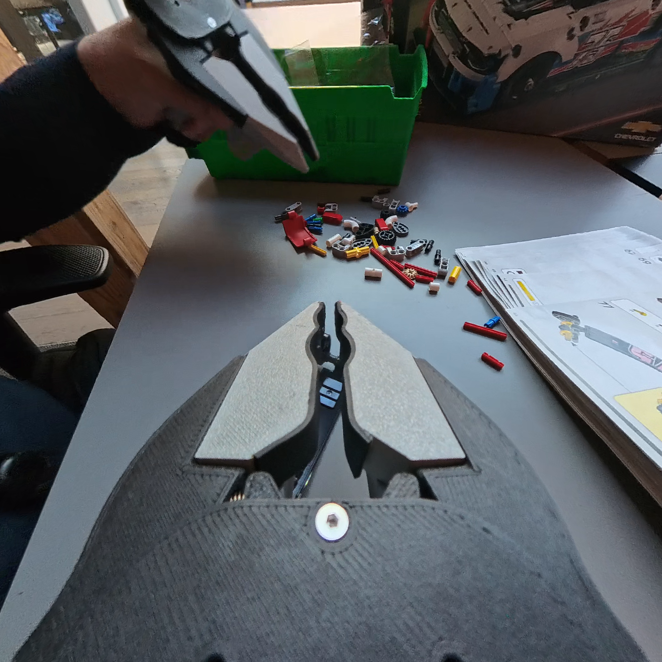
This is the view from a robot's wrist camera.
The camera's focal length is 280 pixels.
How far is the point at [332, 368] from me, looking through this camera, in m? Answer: 0.201 m
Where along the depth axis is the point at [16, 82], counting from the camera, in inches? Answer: 8.7 in
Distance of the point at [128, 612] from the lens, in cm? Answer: 4.0 cm
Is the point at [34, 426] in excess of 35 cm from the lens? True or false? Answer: false
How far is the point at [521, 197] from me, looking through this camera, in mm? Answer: 334 mm
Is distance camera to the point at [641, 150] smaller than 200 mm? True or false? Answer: false
